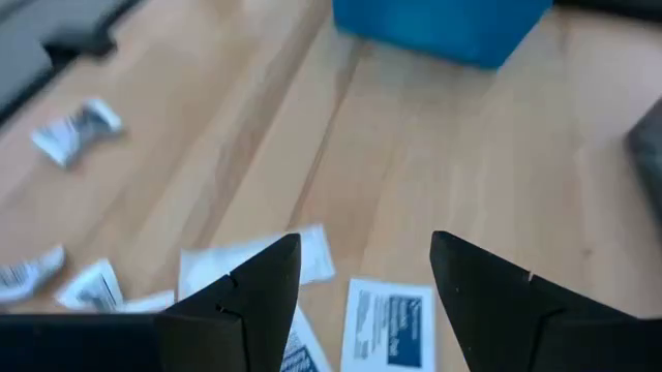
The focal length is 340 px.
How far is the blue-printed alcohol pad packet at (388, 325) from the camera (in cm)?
19.1
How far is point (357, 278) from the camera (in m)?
0.20
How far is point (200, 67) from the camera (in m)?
0.29
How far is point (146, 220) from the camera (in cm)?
21.3
